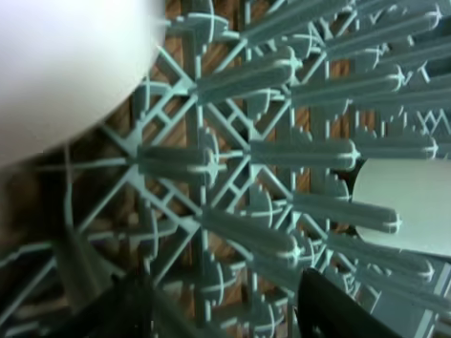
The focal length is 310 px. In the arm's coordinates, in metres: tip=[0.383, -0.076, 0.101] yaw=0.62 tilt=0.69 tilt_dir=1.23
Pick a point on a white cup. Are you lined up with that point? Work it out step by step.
White cup: at (441, 209)
Where the gripper would land if lowered straight down: (136, 228)
Gap right in the picture ≈ 0.163 m
Gap up in the picture ≈ 0.005 m
Picture right, in the arm's axes = (cos(yaw), sin(yaw)) = (cos(0.62), sin(0.62)) = (0.814, 0.581)
Picture up, in the arm's axes = (-sin(yaw), cos(yaw)) = (-0.581, 0.814)
Move = gap right * picture right + gap up * picture up = 0.163 * (0.814, 0.581) + 0.005 * (-0.581, 0.814) = (0.130, 0.099) m
Goal = tip + move = (0.383, -0.076) + (0.130, 0.099) = (0.513, 0.023) m
Distance to move = sqrt(0.130^2 + 0.099^2) = 0.163 m
Lined up (within 0.02 m)? 0.163 >= 0.02, so no
